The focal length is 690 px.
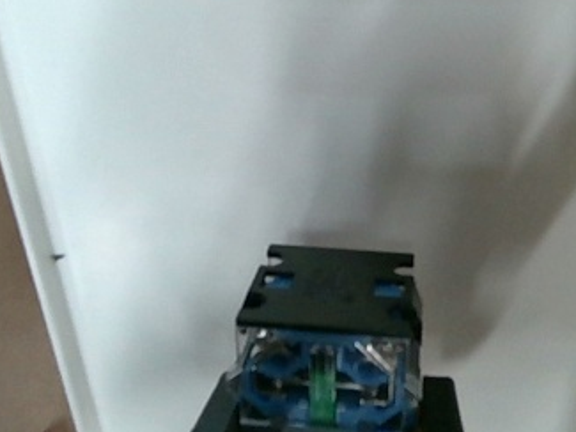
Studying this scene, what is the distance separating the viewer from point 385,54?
0.14m

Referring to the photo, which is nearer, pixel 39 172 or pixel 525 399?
pixel 39 172

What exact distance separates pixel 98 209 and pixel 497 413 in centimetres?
12.7

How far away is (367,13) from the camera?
140mm

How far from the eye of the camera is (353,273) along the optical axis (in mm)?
138

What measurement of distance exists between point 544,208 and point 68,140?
0.12 m

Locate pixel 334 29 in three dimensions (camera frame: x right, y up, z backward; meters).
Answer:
(0.010, 0.040, -0.143)

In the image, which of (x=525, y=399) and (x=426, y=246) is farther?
(x=525, y=399)

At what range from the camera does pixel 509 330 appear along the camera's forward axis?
0.18m

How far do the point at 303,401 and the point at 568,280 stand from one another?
3.19 inches

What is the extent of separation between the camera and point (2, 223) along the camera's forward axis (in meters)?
0.44

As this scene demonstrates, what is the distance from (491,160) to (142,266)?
0.09 meters

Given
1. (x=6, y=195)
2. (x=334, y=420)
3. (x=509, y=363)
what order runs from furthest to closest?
(x=6, y=195) > (x=509, y=363) > (x=334, y=420)

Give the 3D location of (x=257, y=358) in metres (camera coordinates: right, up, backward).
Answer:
(-0.005, -0.026, -0.130)

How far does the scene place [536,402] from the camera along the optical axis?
0.651ft

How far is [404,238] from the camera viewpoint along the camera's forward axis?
172 mm

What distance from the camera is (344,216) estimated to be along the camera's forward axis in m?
0.17

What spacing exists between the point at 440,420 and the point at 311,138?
6.8 centimetres

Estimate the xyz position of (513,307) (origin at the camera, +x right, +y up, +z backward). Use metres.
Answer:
(0.060, -0.025, -0.179)

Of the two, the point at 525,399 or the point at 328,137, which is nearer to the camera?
the point at 328,137

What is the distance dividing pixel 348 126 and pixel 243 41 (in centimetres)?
3.0

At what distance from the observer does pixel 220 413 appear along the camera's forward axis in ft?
0.47

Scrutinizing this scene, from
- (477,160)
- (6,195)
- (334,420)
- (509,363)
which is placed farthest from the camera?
(6,195)
